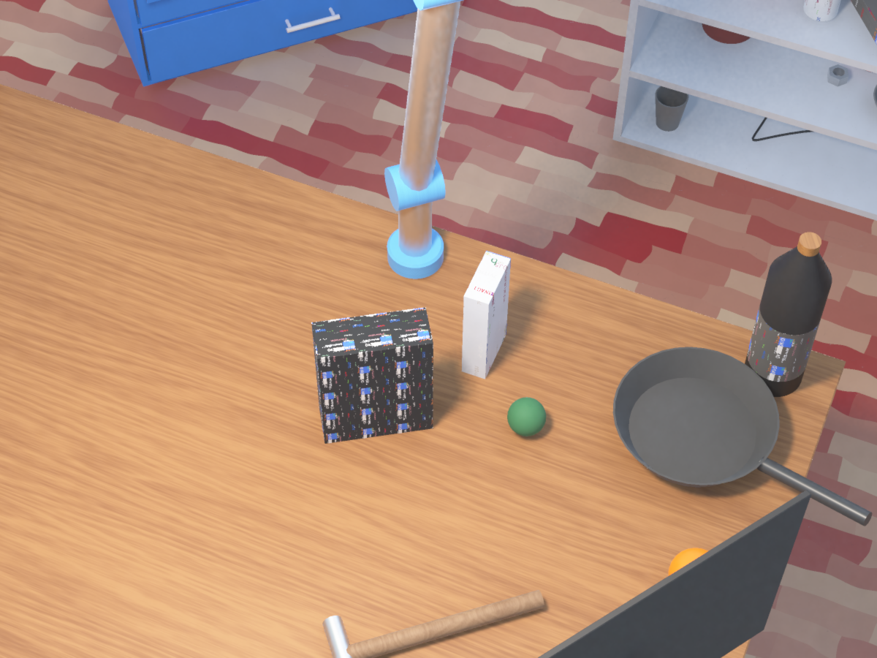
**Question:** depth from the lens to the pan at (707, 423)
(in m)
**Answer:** 2.48 meters

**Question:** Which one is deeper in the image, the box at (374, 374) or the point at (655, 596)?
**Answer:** the box at (374, 374)

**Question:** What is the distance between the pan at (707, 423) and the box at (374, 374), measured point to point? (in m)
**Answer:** 0.51 meters

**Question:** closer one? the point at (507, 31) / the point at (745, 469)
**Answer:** the point at (745, 469)

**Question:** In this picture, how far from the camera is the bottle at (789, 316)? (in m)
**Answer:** 2.35 meters

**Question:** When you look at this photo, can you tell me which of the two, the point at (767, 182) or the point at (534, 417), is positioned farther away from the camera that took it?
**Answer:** the point at (767, 182)

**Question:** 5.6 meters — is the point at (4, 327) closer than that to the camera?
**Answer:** yep

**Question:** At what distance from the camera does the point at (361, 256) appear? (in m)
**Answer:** 2.67 meters

